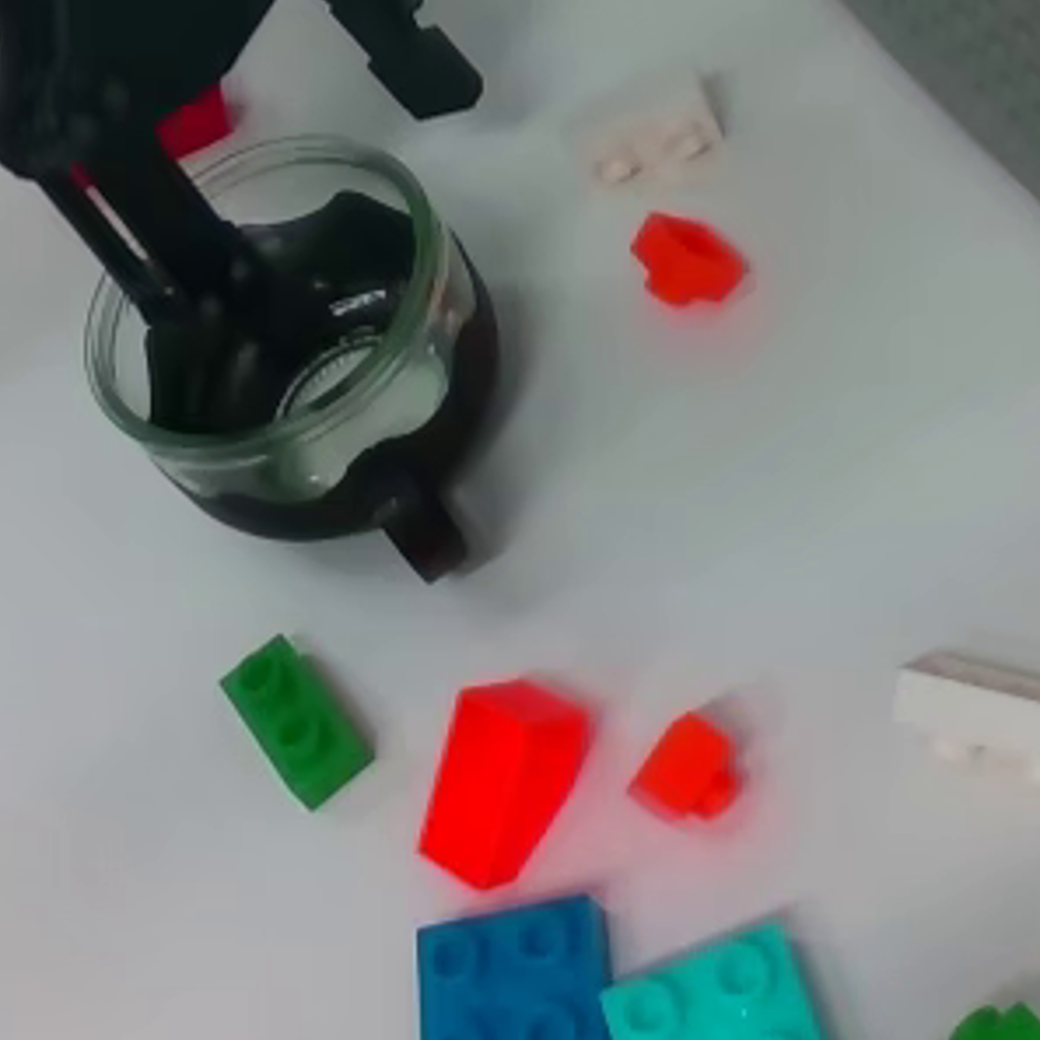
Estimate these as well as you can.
Operator: To grasp the green brick near (278, 695), what opening width is needed?
Robot: 16 mm
Operator: Depth-wise, the teal block near (716, 1031) or the green brick near (278, 695): which comes first?
Robot: the teal block
